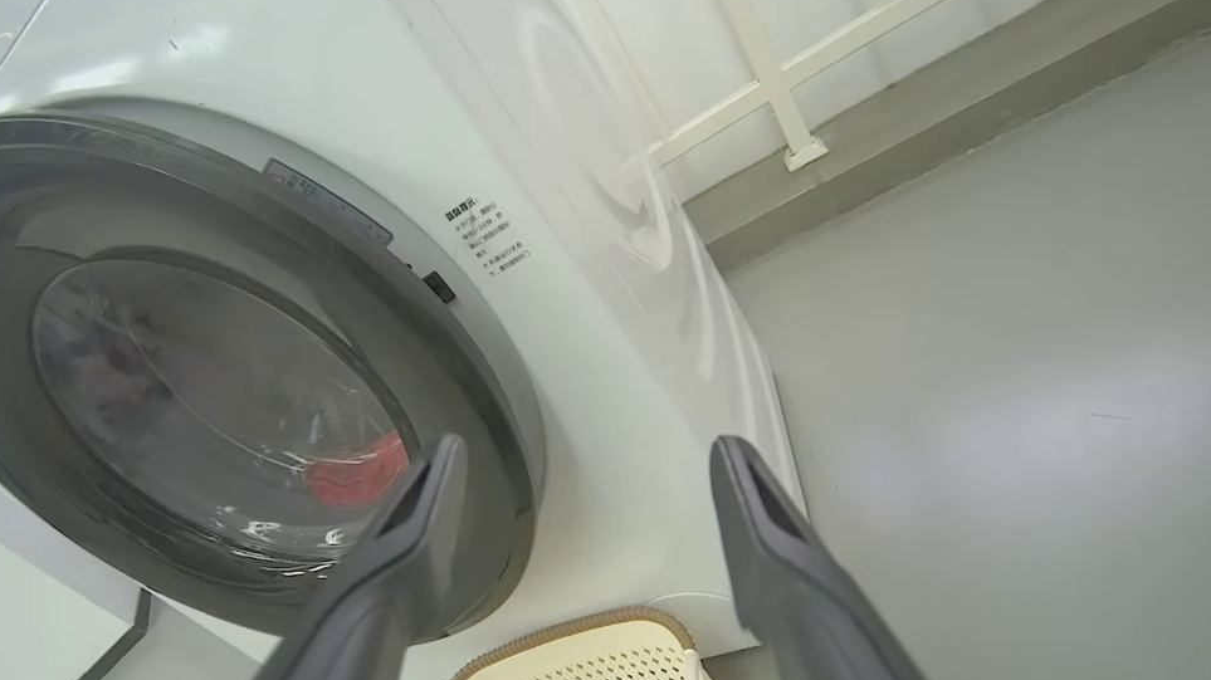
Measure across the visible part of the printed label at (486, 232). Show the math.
Real span ≈ 4.6 cm
Edge pixels: (464, 200), (512, 268)
Apparent span = √((512 - 464)² + (268 - 200)²) = 83 px
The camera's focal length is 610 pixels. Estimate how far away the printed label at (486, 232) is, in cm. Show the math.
Distance = focal length × real span / apparent span = 610 × 4.6 / 83 = 33.8 cm
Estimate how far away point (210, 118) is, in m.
0.326
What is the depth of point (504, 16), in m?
0.421
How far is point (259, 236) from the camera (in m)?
0.310
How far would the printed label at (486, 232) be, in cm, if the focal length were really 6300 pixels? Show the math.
Distance = focal length × real span / apparent span = 6300 × 4.6 / 83 = 349.2 cm
